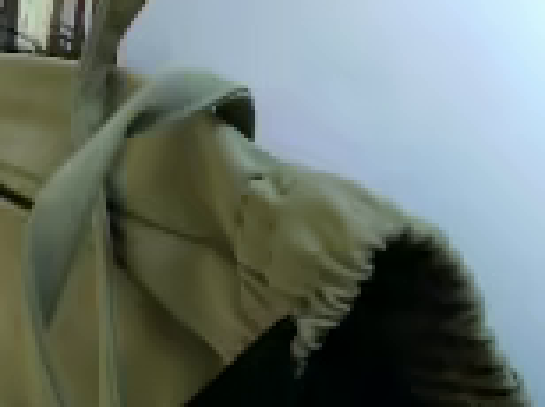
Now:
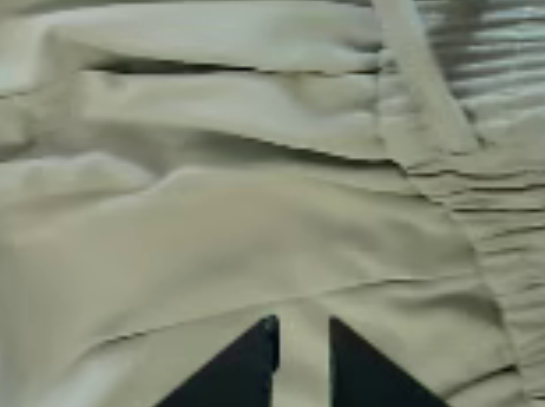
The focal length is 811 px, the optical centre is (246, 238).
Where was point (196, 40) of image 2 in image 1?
out of view
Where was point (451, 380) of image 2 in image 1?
out of view
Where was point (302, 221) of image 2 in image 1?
out of view
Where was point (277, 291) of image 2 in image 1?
out of view
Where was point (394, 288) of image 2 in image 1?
out of view
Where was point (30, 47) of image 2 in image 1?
out of view
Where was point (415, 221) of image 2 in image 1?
out of view
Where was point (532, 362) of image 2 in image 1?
out of view
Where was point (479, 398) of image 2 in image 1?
out of view
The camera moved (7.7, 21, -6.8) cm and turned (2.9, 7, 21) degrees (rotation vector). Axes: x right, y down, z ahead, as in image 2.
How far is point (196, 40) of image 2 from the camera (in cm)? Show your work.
Same point in image 1: out of view, so can't triangulate
Estimated depth ≈ 26.5 cm
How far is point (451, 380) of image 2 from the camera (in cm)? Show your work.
Same point in image 1: out of view, so can't triangulate
Estimated depth ≈ 27.9 cm
